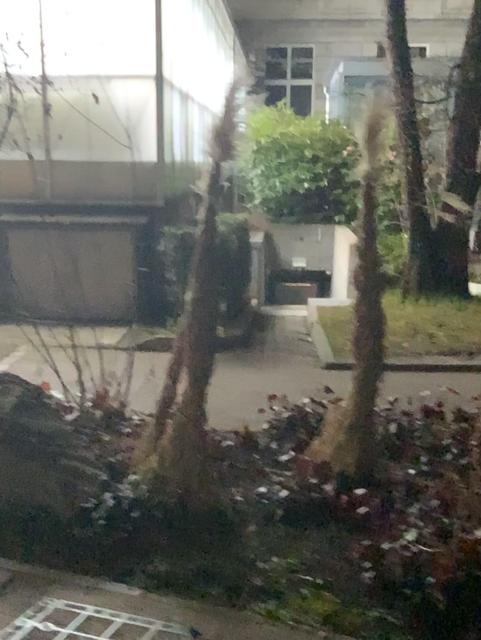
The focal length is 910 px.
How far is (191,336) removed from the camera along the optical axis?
3.62m

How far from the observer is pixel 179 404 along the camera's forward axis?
368 centimetres

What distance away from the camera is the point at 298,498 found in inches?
156

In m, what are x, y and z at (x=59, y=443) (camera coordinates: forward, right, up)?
(3.81, -0.77, -0.52)

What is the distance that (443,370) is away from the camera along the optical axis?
4877 mm

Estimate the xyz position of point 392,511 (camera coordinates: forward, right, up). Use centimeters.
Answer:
(350, 59, -74)

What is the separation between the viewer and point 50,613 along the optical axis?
9.79 ft

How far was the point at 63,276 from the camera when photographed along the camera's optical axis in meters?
4.62

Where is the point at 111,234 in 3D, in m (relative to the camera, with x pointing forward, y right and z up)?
(4.72, -0.67, 0.44)

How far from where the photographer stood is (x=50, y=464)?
3717 mm

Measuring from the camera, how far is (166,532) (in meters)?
3.62

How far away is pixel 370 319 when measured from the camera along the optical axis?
409cm
